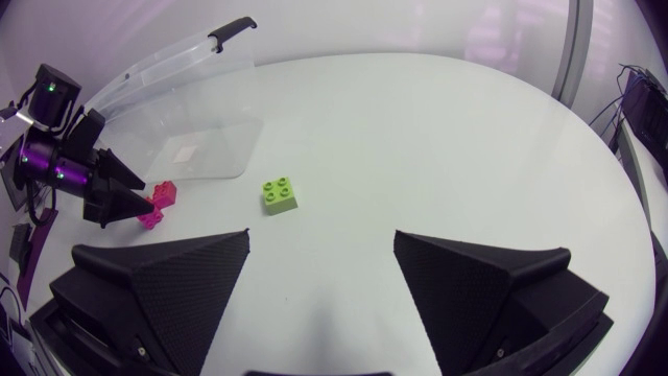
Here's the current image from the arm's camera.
gripper aperture needed for the green brick, in m?
It measures about 0.03m.
